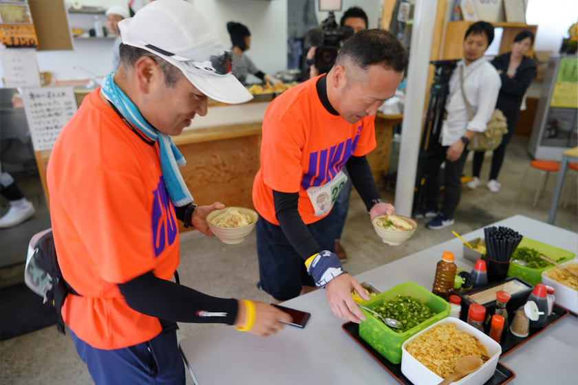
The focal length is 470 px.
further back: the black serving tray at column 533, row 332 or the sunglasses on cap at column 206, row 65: black serving tray
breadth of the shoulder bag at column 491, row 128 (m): 0.3
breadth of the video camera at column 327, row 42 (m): 0.2
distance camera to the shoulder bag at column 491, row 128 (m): 3.2
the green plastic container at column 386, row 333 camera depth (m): 1.1
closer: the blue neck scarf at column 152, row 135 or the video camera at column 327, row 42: blue neck scarf
